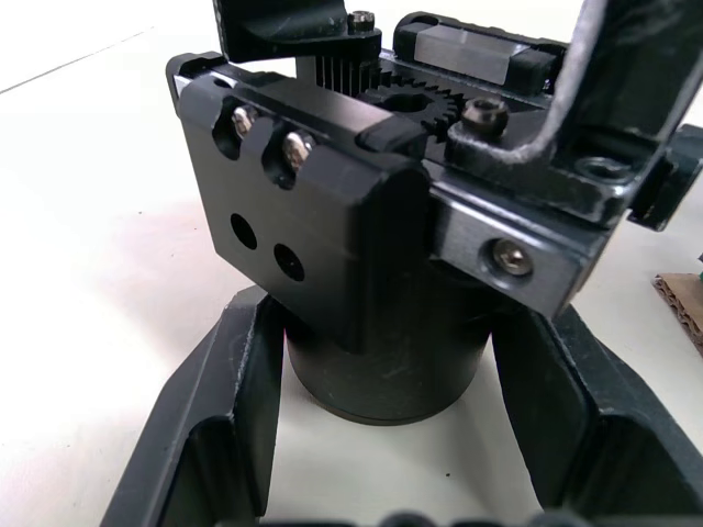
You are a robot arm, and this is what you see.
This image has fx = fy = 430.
Is the spot at (x=51, y=70) at less than 10 centimetres from the camera? (yes/no)
No
Nearer to camera: the spot at (x=448, y=98), or the spot at (x=700, y=293)?
spot at (x=448, y=98)
Need the closer of the spot at (x=227, y=239) and the spot at (x=69, y=291) to the camera.
spot at (x=227, y=239)
Compute the norm of the vector from the spot at (x=700, y=293) to the spot at (x=268, y=44). (in cm) Round it. Just the number.
13
Checking: how far is the spot at (x=268, y=44) from my camera right now (cm)? Round it. Just the number.
7
I want to know how far the spot at (x=344, y=348) is from the camera. (in cm) Round it. Just the number.
6
